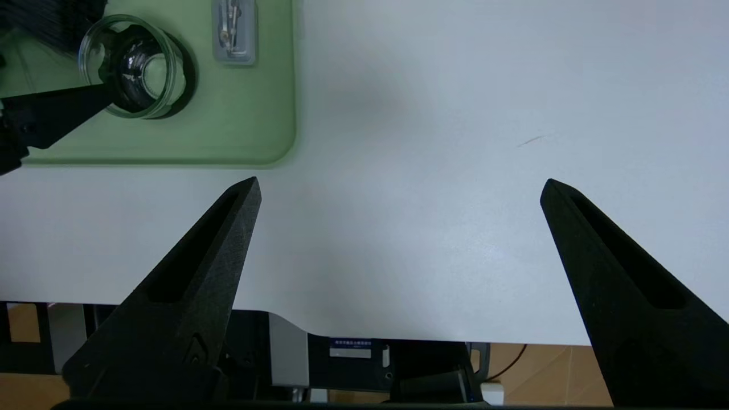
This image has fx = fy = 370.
What distance is there between the spot at (x=711, y=287) and the spot at (x=612, y=56) in mm? No need to be exact. Answer: 222
Find the distance between the spot at (x=555, y=294) and the spot at (x=500, y=135). Use mm. No need to be exact. Answer: 153
How much distance separates the camera from the spot at (x=500, y=135) in mm? No need to be exact. Answer: 317
I'd like to know the distance between the spot at (x=263, y=258) and the spot at (x=647, y=39). Use mm. No need to be exact. Answer: 379
Range to the spot at (x=375, y=168) in mm? No need to be exact. Answer: 331
